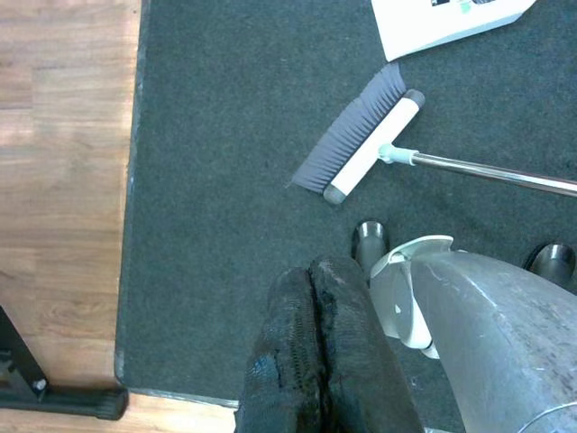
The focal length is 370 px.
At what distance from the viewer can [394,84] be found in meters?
0.637

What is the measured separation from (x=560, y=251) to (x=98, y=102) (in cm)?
92.1

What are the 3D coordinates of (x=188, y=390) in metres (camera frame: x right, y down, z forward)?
(-0.209, 0.352, 0.717)

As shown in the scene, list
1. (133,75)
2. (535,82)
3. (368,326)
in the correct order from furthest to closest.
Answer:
(133,75), (535,82), (368,326)

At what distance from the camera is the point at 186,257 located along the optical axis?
2.337 ft

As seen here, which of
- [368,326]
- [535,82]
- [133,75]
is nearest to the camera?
[368,326]

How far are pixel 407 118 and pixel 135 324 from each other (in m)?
0.651

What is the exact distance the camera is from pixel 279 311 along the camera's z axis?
0.235ft

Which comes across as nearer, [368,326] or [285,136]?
[368,326]

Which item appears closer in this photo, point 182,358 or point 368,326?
point 368,326

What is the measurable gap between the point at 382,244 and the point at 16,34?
86.7 centimetres

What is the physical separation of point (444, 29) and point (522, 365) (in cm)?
62.4

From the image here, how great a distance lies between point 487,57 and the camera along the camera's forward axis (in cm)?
62.7

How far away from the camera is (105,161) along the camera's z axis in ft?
2.452

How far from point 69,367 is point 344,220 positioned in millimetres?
646

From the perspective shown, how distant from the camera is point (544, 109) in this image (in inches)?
24.54

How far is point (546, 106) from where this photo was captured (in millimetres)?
623

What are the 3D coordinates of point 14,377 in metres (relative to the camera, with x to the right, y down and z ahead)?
(-0.520, 0.306, 0.671)

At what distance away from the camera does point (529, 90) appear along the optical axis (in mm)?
624

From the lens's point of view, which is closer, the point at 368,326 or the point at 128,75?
the point at 368,326

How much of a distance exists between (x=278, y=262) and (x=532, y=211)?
45.9cm

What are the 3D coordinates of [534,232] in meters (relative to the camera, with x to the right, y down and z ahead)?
(0.419, 0.033, 0.633)

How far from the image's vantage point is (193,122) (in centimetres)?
70.7
